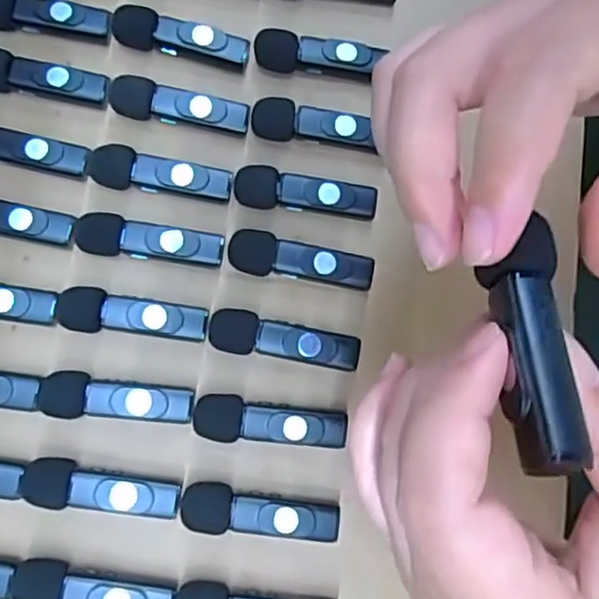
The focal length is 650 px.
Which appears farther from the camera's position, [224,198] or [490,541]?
[224,198]

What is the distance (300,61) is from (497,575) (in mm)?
239

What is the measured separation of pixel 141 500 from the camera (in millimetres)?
274

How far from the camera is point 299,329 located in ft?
0.946

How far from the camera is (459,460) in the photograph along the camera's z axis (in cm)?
14.3

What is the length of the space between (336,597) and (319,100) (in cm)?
22.5

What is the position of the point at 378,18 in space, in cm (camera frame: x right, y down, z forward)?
(4.0, -14.2, 32.2)

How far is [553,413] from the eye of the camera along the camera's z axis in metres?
0.146

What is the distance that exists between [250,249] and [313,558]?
136 millimetres

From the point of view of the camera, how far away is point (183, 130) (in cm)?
30.7

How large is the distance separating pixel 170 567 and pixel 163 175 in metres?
0.170

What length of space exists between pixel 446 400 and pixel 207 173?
7.10 inches

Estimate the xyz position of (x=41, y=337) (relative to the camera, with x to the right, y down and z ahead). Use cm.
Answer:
(-11.5, 1.6, 28.9)

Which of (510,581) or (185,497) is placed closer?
(510,581)

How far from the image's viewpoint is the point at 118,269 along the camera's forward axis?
30.0 cm

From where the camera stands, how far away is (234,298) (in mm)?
302

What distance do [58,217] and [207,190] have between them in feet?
0.223

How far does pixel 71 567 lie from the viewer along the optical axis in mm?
278

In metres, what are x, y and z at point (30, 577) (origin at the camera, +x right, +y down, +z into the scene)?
(-0.109, 0.112, 0.271)

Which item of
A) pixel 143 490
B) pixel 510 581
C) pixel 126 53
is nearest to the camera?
pixel 510 581

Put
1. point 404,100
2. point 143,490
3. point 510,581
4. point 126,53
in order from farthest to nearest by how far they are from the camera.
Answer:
1. point 126,53
2. point 143,490
3. point 404,100
4. point 510,581

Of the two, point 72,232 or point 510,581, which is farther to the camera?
point 72,232

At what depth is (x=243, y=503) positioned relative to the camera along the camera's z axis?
0.279m
